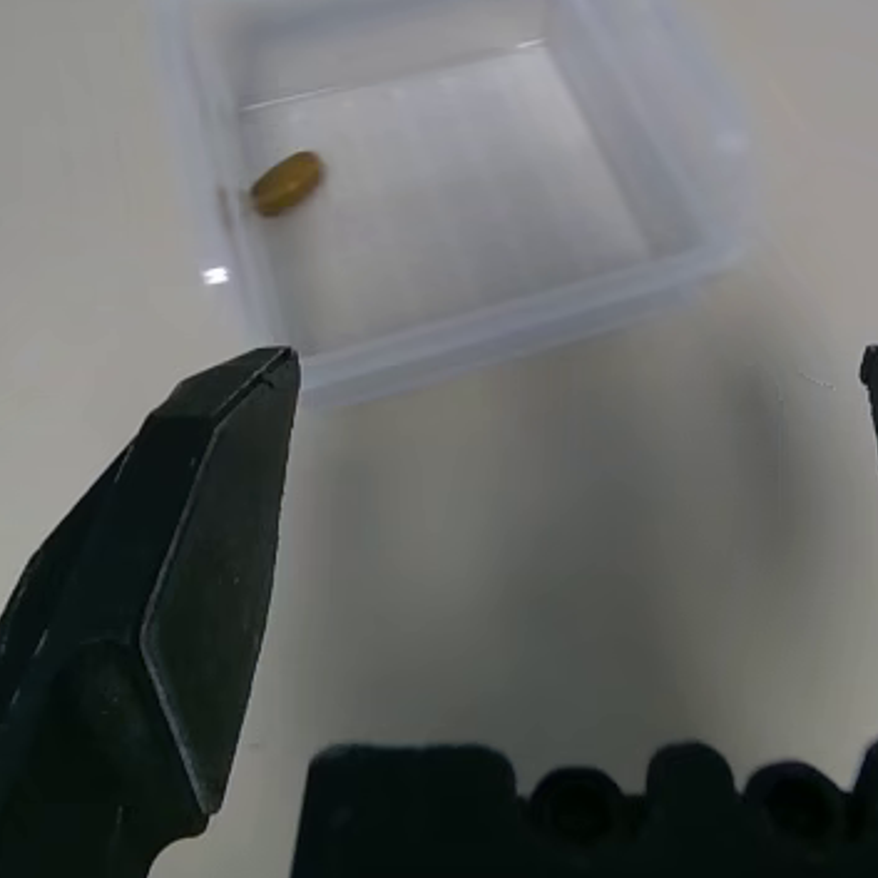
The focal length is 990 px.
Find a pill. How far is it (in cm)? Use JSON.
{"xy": [287, 182], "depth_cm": 22.4}
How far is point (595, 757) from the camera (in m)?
0.159
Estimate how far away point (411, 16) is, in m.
0.249
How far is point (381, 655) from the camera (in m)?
0.169
